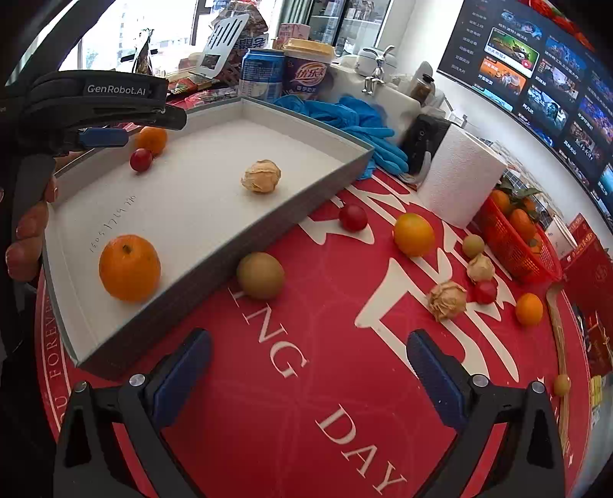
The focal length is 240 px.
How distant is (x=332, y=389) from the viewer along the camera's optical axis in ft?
0.365

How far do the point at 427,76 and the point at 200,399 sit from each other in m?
0.385

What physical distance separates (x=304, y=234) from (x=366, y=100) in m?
0.243

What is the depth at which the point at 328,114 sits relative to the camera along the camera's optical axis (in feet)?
0.909

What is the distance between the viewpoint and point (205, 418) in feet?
0.288

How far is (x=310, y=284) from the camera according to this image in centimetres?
14.9

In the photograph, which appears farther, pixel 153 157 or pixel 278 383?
pixel 153 157

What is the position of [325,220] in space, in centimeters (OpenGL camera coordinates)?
(1.4, 3.3, -18.9)

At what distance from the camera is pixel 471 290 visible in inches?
7.07

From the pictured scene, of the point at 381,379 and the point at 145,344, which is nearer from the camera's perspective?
the point at 145,344

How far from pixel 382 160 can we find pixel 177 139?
25.2cm

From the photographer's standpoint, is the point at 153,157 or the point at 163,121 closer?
the point at 163,121

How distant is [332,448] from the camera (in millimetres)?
91

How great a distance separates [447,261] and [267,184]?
174mm

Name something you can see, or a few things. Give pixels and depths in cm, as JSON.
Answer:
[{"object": "cup", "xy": [308, 69], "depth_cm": 25.5}, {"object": "kiwi", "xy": [260, 275], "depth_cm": 11.8}, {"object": "white tray", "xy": [306, 126], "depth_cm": 25.0}, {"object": "cherry tomato", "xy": [141, 160], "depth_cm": 16.5}, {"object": "husked fruit", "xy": [261, 176], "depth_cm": 16.9}, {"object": "paper towel roll", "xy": [459, 179], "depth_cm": 20.1}]

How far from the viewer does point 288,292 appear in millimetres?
141

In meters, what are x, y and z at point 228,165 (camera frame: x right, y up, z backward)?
(-0.078, 0.093, -0.205)

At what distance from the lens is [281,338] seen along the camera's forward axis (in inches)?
4.85
